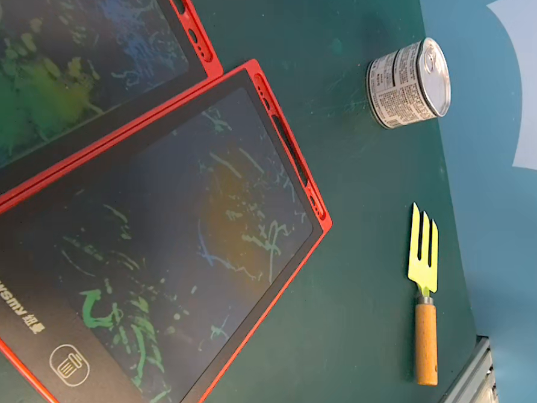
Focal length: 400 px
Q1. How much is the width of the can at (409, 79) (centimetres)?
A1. 8.8 centimetres

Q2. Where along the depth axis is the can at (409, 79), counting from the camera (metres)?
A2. 0.384 metres

